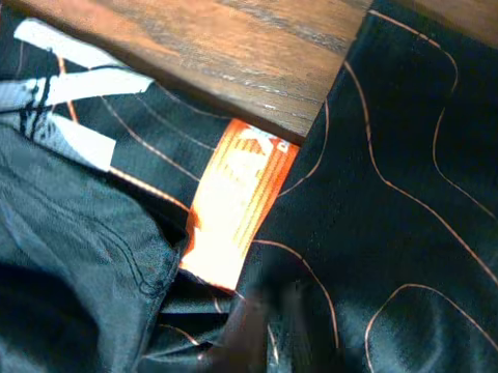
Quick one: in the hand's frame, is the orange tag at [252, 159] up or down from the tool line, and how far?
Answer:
up 0.033 m
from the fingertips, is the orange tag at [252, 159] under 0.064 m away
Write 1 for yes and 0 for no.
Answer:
1
